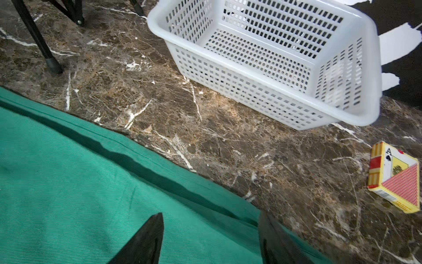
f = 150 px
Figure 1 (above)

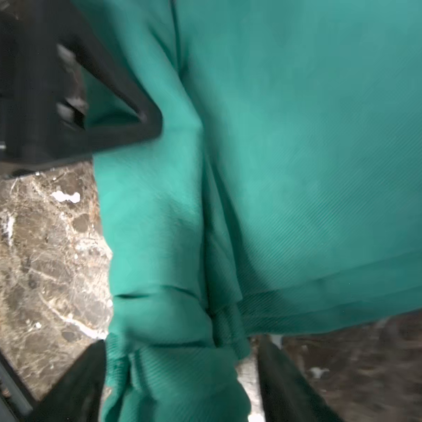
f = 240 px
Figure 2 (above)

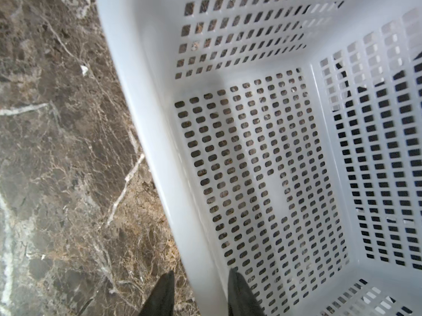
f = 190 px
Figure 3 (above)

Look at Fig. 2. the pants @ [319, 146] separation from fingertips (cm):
11.6
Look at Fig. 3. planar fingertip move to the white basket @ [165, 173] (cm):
left: 1.5, then up: 5.1
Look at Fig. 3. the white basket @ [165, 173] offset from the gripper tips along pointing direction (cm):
0.8
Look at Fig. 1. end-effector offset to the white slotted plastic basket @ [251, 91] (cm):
right: 6.6, then up: 3.9, then forward: 18.2
